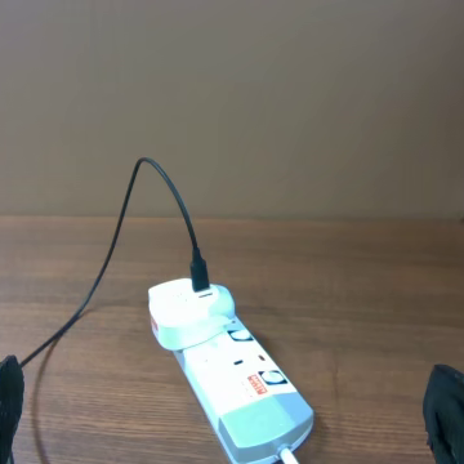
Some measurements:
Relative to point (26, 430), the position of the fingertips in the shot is higher.
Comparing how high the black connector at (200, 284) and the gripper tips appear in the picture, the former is higher.
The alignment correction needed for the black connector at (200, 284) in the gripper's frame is 2 cm left and 12 cm down.
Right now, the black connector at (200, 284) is 26 cm from the gripper tips.
